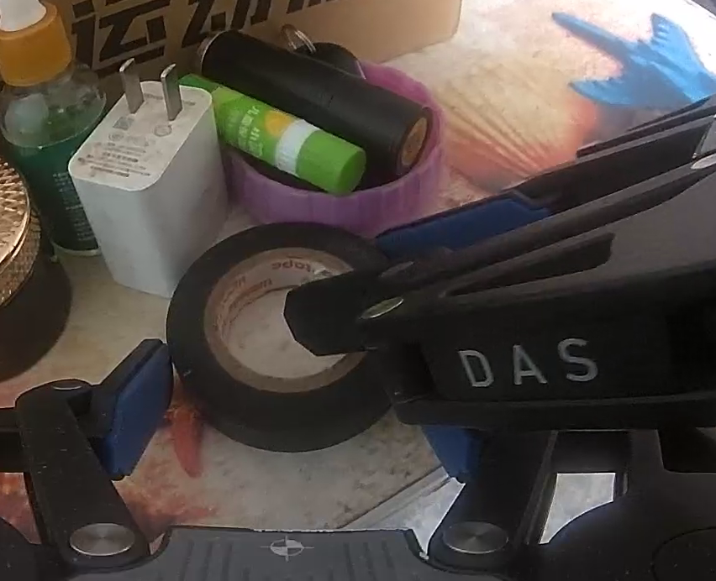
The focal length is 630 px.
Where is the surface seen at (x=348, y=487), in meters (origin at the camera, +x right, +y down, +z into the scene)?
(-0.002, 0.048, 0.150)

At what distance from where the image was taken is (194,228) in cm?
17.3

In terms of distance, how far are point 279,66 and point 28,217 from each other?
0.09 meters

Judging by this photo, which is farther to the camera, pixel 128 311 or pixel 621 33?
pixel 621 33

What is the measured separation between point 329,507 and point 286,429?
0.02 metres

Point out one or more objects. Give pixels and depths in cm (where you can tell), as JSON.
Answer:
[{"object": "white charger", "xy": [152, 191], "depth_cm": 14.5}, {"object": "purple dish", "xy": [413, 178], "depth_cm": 18.0}, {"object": "dropper bottle", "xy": [35, 92], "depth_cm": 14.2}, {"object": "black cylinder", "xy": [314, 83], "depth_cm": 17.6}, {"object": "black tape roll", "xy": [278, 335]}, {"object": "green glue stick", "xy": [287, 142], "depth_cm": 16.7}]

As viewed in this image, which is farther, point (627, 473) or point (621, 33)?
point (621, 33)

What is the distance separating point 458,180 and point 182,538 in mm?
171

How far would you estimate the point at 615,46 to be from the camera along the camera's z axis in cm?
27.6

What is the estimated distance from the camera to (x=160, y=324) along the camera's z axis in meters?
0.17

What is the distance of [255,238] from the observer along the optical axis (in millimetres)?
175

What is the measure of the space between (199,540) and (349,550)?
0.64 inches

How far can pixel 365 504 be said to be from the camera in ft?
0.48

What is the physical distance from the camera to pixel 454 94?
244mm

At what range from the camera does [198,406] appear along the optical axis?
0.15 metres

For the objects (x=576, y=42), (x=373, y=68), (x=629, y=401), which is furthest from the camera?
(x=576, y=42)

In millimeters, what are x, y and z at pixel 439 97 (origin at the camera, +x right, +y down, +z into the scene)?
(33, -75, 241)

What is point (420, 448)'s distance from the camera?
0.513 feet
